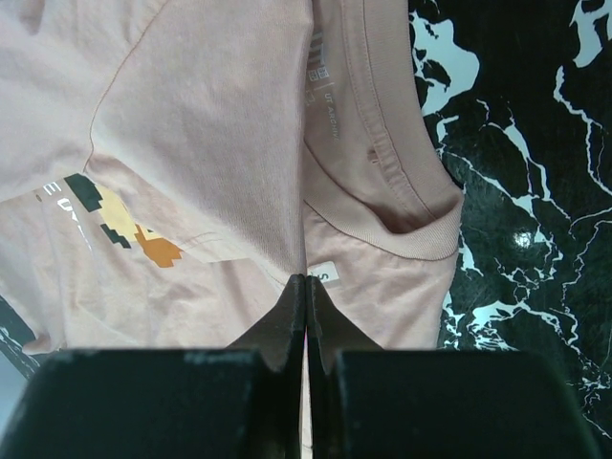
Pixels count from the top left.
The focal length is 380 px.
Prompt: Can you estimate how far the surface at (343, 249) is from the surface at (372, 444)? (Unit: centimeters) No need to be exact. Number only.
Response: 20

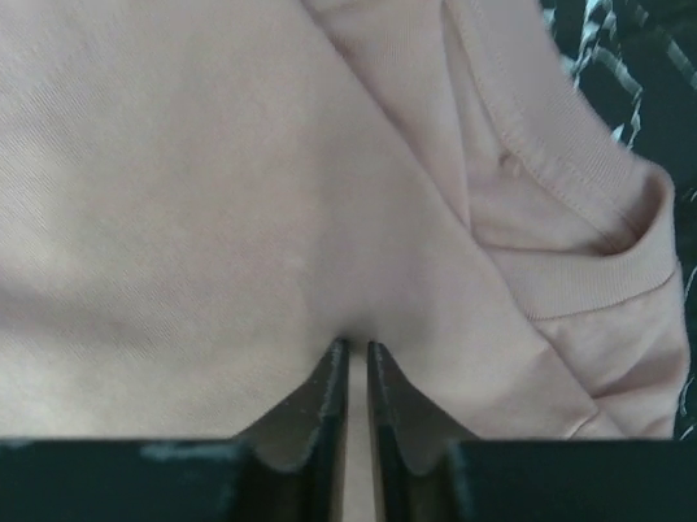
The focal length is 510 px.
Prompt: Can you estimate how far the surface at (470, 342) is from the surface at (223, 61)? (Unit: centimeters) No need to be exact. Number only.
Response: 10

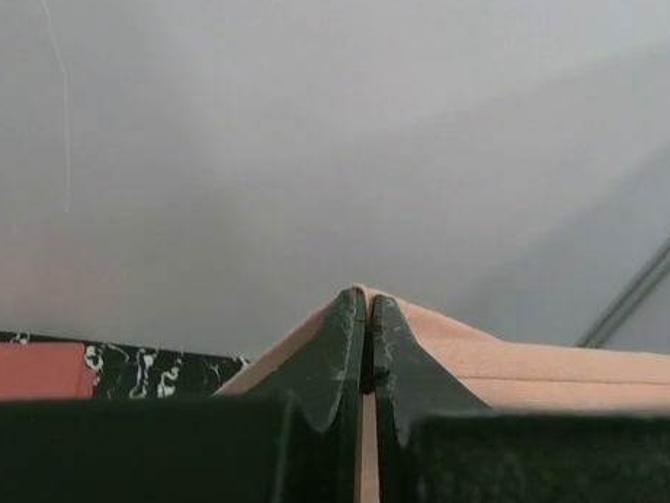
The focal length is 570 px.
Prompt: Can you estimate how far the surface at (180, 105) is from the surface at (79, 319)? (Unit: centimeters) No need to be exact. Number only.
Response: 37

